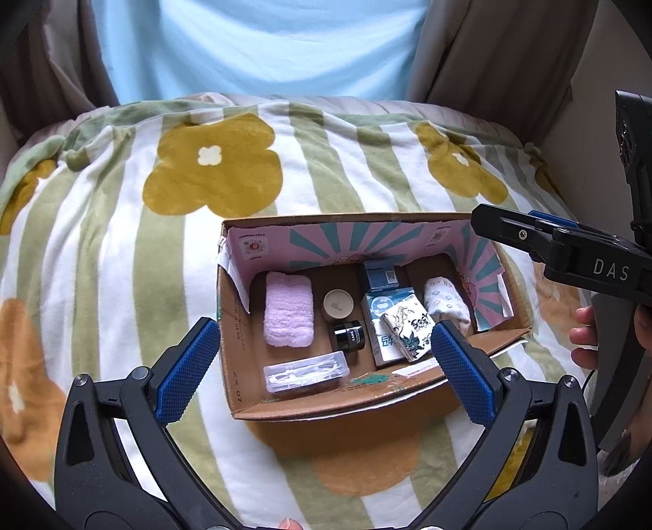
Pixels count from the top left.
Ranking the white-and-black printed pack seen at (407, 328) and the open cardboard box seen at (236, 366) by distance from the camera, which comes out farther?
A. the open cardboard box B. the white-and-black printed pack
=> B
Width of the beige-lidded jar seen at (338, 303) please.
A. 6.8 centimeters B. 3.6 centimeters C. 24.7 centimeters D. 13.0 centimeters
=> B
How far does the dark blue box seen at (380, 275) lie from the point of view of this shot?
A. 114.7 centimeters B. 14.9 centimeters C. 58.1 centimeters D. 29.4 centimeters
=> D
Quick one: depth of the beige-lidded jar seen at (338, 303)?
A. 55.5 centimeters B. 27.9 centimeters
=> B
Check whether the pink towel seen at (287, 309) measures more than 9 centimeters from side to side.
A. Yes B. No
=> B
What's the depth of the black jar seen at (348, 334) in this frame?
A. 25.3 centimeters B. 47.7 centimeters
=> A
